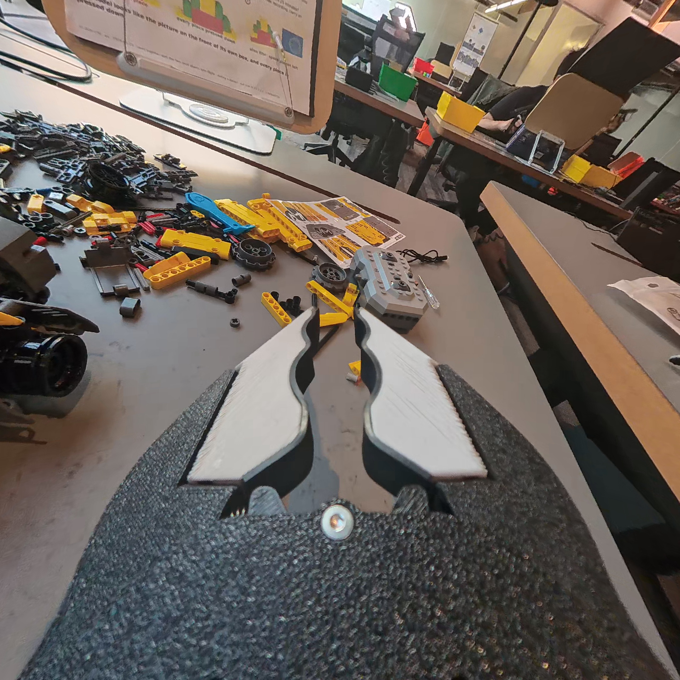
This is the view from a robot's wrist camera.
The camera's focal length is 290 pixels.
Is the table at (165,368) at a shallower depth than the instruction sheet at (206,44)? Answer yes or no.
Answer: yes
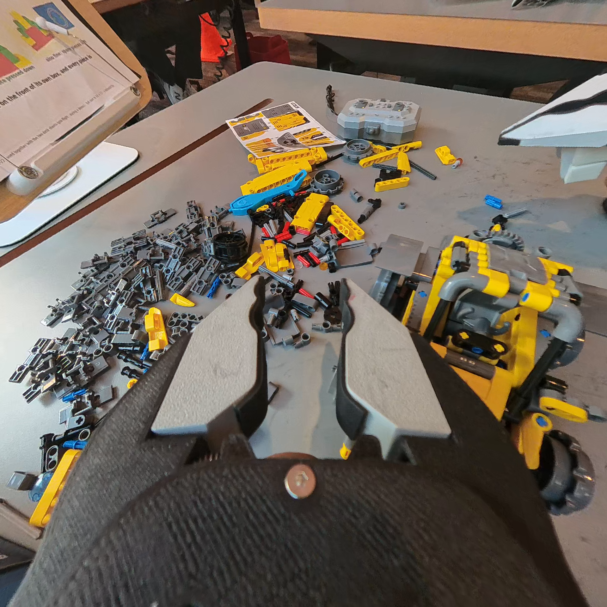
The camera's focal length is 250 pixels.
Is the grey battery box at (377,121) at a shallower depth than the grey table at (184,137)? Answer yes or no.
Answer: yes
